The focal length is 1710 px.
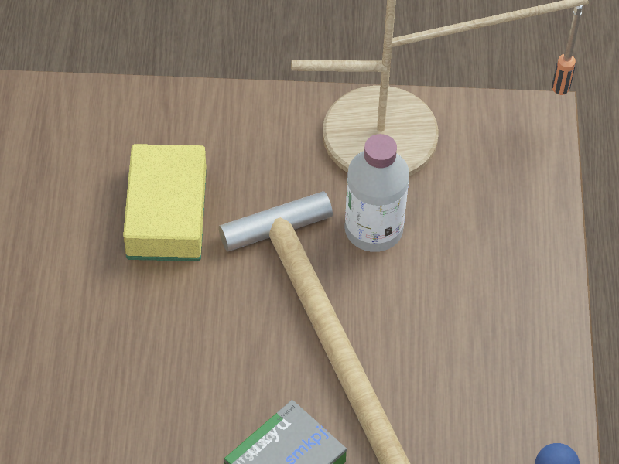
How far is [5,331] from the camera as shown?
1.617 meters

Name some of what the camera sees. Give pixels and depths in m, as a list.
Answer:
- screwdriver [567,59]: 1.674 m
- hammer [319,309]: 1.607 m

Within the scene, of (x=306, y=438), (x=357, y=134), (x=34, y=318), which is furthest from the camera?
(x=357, y=134)

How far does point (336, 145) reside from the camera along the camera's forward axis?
173.0 centimetres

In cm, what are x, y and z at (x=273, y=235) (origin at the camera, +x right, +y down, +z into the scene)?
(-3.5, 0.3, 166.0)

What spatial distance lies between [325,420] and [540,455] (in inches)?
7.84

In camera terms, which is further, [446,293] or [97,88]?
[97,88]

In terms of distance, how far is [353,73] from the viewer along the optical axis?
116.77 inches

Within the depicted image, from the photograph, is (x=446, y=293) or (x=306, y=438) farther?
(x=446, y=293)

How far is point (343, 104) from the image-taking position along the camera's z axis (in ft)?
5.772

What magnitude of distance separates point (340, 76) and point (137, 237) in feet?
4.514

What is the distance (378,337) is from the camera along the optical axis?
5.316ft

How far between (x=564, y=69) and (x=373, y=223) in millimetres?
247

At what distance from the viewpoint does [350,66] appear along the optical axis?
1.650 metres

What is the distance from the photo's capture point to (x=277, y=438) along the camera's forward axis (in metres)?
1.526

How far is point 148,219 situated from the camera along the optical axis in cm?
164.2

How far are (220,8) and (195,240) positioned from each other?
1470 mm

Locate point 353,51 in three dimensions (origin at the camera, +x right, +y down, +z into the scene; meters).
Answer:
(0.077, -0.317, 2.994)
